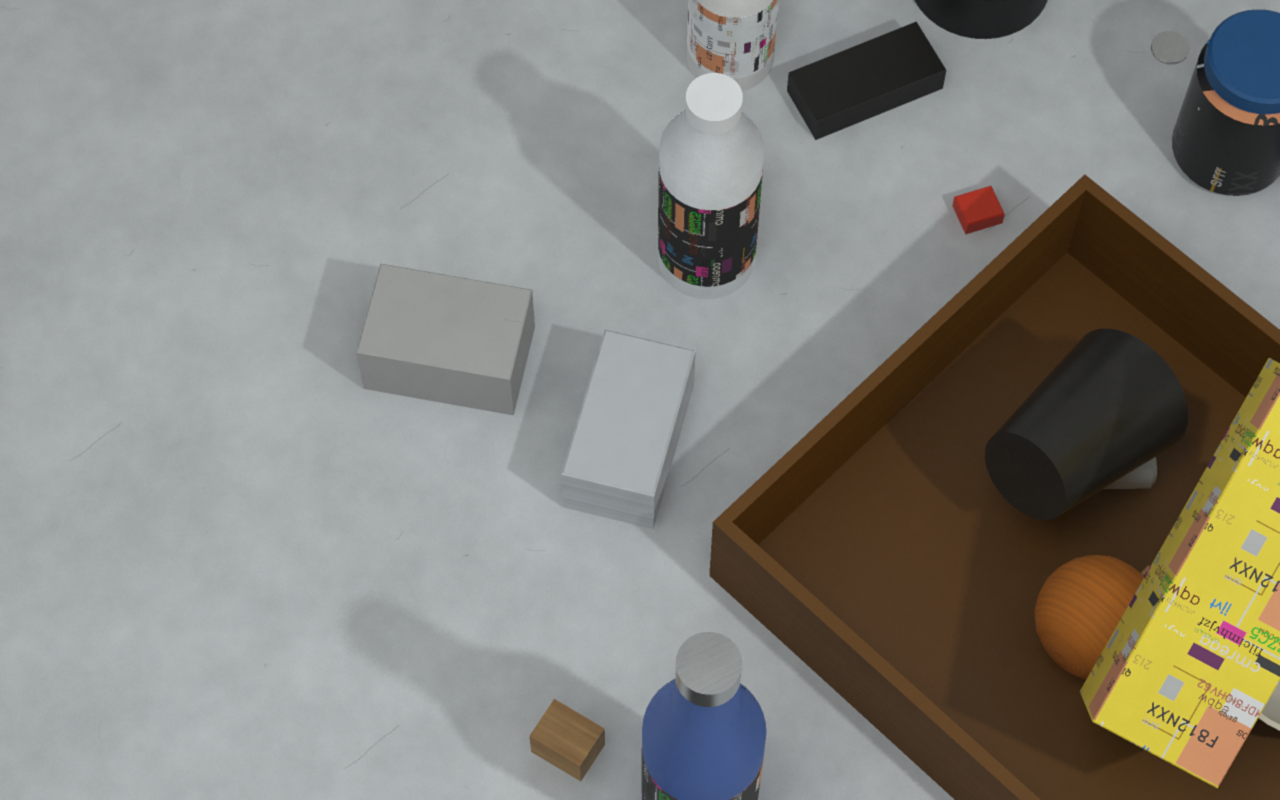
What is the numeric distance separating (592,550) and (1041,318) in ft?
0.970

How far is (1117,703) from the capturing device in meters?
1.290

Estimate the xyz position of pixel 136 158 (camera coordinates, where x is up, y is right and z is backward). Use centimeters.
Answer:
(14.4, -30.0, -156.8)

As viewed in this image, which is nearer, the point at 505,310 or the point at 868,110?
the point at 505,310

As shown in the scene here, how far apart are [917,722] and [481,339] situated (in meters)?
0.324

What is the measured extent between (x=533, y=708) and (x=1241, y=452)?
1.317 ft

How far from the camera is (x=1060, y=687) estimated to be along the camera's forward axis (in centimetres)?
141.9

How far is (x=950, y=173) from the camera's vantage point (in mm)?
1564

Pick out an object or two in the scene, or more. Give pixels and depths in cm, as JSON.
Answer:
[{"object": "block", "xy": [978, 210], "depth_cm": 153.8}, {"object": "coin", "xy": [1169, 47], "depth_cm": 160.1}]

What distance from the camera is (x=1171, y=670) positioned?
1.286 metres

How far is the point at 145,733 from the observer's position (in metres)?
1.410

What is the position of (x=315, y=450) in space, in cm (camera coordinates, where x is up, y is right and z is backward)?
(-2.9, -18.3, -148.4)

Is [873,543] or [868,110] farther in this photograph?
[868,110]

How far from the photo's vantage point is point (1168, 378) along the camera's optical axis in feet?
4.585

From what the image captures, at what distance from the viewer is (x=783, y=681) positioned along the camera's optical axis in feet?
4.670

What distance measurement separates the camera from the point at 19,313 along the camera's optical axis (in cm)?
152.2

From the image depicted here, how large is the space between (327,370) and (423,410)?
0.061 meters
